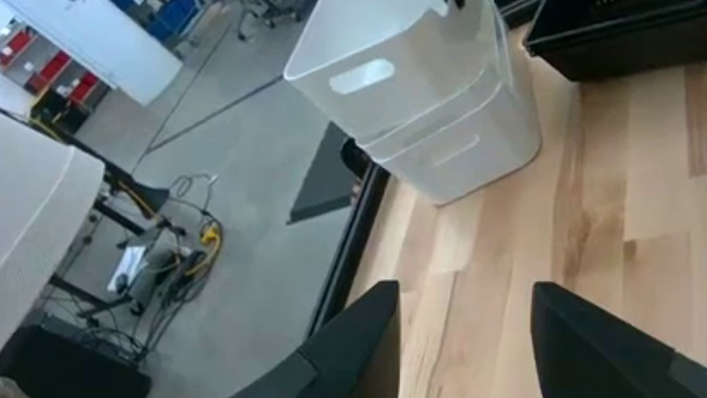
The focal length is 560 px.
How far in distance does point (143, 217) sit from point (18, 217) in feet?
12.023

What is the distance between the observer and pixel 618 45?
426 millimetres

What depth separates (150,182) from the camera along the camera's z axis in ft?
14.983

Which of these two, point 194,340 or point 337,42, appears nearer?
point 337,42

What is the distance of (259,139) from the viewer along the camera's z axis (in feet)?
11.652

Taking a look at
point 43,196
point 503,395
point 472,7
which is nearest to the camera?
point 43,196

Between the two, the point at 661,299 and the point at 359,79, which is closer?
the point at 661,299

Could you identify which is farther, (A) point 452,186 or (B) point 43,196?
(A) point 452,186

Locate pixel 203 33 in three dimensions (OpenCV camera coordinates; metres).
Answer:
(-1.503, -1.680, 5.873)

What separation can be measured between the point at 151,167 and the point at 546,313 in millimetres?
5009

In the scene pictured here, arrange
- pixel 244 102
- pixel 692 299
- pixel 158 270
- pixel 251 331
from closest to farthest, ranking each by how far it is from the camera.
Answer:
1. pixel 692 299
2. pixel 251 331
3. pixel 158 270
4. pixel 244 102

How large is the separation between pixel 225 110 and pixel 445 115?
4.081 metres

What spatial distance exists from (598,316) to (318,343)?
4.4cm

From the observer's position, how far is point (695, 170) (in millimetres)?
355

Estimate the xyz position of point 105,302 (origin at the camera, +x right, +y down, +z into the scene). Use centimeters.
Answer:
(-137.5, 58.4, 326.8)

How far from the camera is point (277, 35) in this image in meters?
4.648

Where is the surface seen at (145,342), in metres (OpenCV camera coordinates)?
(-1.039, 0.724, 2.916)

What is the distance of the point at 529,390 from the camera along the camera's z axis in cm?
34.9

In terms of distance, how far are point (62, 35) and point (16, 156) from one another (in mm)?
5644

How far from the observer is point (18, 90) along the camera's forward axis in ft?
17.323

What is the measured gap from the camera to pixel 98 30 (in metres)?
5.263

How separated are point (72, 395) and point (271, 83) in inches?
91.63

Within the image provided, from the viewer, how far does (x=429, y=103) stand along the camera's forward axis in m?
0.446
